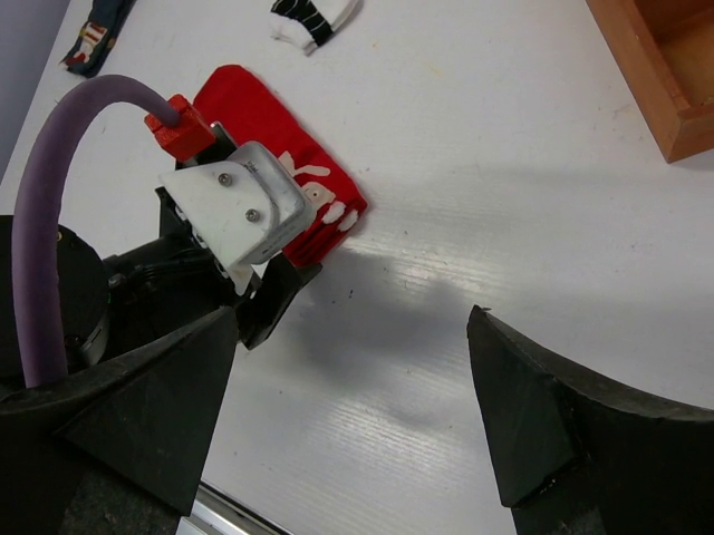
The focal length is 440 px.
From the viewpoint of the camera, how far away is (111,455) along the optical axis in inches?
3.04

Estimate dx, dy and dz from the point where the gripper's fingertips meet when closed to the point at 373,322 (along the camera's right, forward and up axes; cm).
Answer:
(1.1, 17.8, -2.4)

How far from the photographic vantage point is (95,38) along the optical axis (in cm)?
60.0

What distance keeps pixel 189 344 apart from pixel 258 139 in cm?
33.4

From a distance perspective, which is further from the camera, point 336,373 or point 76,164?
point 76,164

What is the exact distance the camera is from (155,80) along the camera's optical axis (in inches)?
20.84

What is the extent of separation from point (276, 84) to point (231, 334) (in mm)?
355

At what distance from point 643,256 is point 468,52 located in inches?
7.94

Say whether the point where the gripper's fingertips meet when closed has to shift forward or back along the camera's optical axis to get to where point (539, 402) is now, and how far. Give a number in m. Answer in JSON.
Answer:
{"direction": "back", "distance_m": 0.063}

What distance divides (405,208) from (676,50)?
0.650 feet

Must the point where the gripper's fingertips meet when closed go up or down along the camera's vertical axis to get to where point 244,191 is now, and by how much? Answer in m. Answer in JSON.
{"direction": "up", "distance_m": 0.049}

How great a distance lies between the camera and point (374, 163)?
0.36 m

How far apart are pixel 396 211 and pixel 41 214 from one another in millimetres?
269

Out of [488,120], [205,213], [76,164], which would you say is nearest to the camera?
[205,213]

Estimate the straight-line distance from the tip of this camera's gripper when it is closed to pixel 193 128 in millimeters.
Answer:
99

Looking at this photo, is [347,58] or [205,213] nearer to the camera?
[205,213]

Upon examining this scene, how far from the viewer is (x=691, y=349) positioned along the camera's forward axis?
0.24m

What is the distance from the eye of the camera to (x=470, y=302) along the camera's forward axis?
0.979ft

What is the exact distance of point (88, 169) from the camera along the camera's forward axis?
55.4 centimetres

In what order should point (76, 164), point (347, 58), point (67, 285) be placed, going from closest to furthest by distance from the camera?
point (67, 285)
point (347, 58)
point (76, 164)

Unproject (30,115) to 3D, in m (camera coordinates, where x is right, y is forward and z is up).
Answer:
(-0.512, 0.661, 0.229)

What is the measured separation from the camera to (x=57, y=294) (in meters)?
0.09

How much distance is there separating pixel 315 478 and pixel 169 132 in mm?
260

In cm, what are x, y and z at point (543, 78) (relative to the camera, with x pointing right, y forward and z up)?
(12.7, 31.0, 13.3)

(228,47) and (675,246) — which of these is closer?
(675,246)

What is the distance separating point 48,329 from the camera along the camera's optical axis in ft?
0.29

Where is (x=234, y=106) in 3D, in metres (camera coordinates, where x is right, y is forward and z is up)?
(-0.131, 0.436, 0.159)
